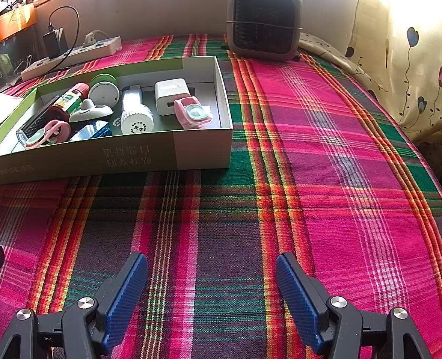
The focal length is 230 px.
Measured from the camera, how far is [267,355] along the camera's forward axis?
3.38 inches

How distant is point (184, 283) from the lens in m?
0.111

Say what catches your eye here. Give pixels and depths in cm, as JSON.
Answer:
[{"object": "small heater", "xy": [263, 22], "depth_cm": 29.5}, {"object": "white charger", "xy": [172, 95], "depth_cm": 19.8}]

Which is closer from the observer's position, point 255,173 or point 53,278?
point 53,278

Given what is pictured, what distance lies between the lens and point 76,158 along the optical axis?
14.3 centimetres

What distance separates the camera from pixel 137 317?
9.7 centimetres

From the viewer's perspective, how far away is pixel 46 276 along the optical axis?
0.341ft

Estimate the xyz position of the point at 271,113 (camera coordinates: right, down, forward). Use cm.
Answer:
(5.2, -6.8, 22.3)

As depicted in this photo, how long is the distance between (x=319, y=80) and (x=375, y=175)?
197 millimetres

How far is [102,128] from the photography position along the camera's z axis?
17.3cm

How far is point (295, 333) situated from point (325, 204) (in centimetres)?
8.9

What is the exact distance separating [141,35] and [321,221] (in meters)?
0.606

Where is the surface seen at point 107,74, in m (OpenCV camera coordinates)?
(-0.124, -0.120, 0.217)

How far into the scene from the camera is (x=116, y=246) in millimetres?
123

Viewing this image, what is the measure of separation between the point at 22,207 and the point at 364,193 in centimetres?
27.8

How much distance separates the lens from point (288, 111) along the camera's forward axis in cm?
22.7

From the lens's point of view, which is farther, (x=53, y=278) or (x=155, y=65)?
(x=155, y=65)

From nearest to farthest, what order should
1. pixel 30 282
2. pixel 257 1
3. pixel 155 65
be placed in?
pixel 30 282, pixel 155 65, pixel 257 1
